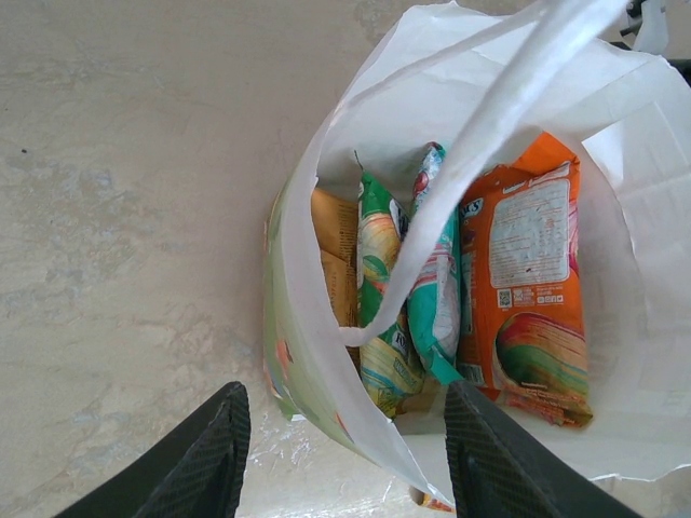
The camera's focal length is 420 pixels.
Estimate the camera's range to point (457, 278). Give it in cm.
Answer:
30.4 cm.
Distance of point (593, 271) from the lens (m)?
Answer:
0.258 m.
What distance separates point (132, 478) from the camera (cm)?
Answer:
5.9 cm.
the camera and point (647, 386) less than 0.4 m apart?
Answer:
Yes.
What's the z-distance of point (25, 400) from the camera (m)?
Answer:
0.299 m.
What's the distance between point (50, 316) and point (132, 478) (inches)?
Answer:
12.4 in.
